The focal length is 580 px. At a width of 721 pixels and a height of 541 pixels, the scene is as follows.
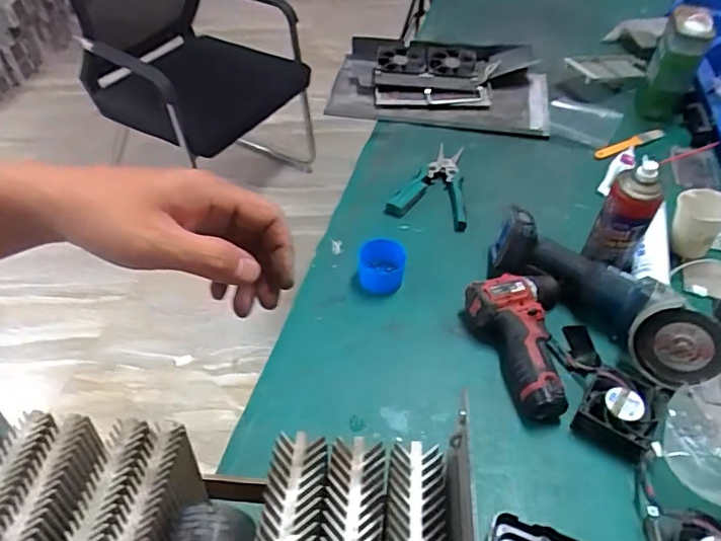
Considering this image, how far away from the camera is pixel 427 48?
1.201 metres

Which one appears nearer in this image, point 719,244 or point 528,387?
point 528,387

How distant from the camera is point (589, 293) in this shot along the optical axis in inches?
30.81

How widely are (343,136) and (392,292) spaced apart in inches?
73.12

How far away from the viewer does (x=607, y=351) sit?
76.6cm

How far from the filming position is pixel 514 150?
1.100 m

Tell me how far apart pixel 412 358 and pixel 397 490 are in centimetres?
51.1

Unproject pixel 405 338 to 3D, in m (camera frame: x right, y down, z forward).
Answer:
(0.061, 0.093, 0.784)

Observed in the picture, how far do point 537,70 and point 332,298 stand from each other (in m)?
0.733

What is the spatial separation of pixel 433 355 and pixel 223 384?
1009 mm

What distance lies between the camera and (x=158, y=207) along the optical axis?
0.989ft

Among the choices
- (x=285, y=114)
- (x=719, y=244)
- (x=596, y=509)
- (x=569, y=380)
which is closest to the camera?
(x=596, y=509)

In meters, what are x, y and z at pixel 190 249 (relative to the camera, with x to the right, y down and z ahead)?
(-0.089, -0.011, 0.302)

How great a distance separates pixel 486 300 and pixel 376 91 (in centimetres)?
60.6

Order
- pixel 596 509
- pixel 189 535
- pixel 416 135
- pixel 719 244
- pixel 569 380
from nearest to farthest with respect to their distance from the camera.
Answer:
pixel 189 535 → pixel 596 509 → pixel 569 380 → pixel 719 244 → pixel 416 135

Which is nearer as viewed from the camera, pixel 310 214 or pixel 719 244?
pixel 719 244

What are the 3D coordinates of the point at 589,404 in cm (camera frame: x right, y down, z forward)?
(26.9, 15.7, 67.6)

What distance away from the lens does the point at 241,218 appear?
0.329 metres

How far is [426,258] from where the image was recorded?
2.868ft

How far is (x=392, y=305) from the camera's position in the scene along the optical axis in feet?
2.699

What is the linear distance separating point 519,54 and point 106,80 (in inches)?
51.14

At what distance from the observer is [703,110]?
3.579ft

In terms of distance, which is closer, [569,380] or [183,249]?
[183,249]
